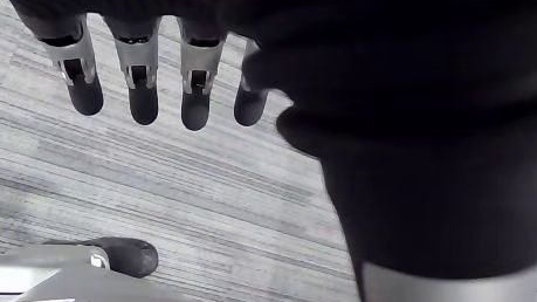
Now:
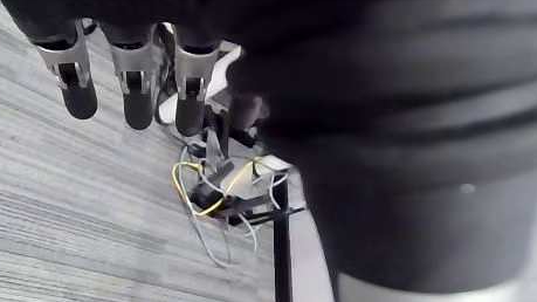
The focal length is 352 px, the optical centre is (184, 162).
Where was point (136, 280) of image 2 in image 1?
[281, 231]
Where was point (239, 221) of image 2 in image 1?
hidden
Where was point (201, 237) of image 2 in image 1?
hidden
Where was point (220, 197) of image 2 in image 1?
hidden
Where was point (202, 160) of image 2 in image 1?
hidden
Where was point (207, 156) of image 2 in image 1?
hidden
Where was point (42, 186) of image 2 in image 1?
[189, 137]
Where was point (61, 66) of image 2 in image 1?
on the gripper
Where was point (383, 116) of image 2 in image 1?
on the gripper
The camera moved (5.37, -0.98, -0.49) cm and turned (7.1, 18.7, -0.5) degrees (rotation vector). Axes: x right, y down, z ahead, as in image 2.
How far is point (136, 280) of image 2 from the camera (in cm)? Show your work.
Match in image 1: (281, 231)
Lens distortion: small
With the camera's turn undone = (281, 231) rotated by (-7.1, -18.7, 0.5) degrees = (164, 275)
Disparity in x = 164 - 136 = 28 px
Pixels from centre = 164 - 184 = -20 px
Depth = (focal length * move right - pixels from centre * move ahead) / disparity = (352 * 5.37 - (-20) * (-0.49)) / 28 = (1890.24 - 9.8) / 28 = 1880.44 / 28 = 67.2 cm
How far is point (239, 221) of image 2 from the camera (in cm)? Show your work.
Match in image 1: hidden, so can't triangulate
Depth by eye ~ 90.9 cm
